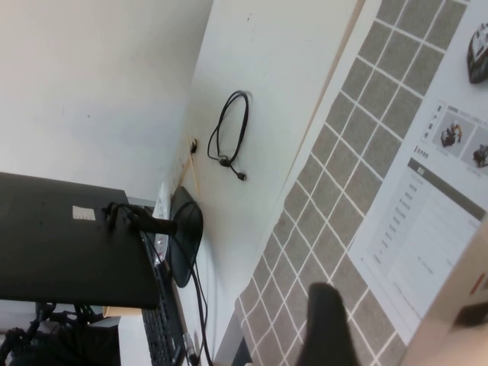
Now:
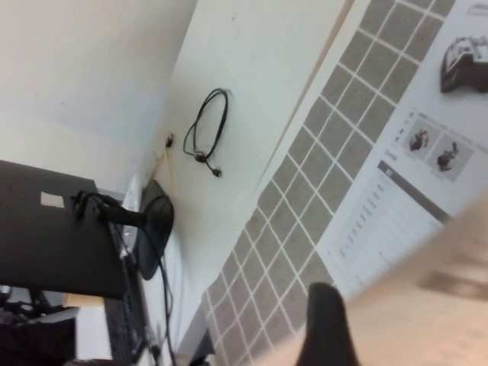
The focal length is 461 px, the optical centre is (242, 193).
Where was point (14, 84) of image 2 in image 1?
[40, 102]
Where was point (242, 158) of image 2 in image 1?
[265, 160]
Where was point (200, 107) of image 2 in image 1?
[222, 111]
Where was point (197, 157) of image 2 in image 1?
[222, 161]
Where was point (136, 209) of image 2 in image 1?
[166, 217]
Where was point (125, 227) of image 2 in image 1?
[157, 235]
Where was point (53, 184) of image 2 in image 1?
[84, 198]
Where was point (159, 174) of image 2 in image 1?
[186, 180]
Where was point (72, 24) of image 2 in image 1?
[91, 38]
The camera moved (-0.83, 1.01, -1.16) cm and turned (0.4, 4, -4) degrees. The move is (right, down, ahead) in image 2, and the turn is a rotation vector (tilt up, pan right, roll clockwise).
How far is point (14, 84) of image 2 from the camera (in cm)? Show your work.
Match in image 1: (40, 102)
Lens distortion: small
Corrected for the turn = (40, 102) rotated by (-0.4, -4, 4) degrees = (8, 87)
Disparity in x = 8 − 14 = -6 px, too small to triangulate
Depth by eye ≈ 107.8 cm
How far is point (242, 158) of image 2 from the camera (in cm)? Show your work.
Match in image 1: (265, 160)
Lens distortion: small
Corrected for the turn = (265, 160) rotated by (-0.4, -4, 4) degrees = (235, 164)
Disparity in x = 235 − 242 = -7 px, too small to triangulate
Depth by eye ≈ 65.4 cm
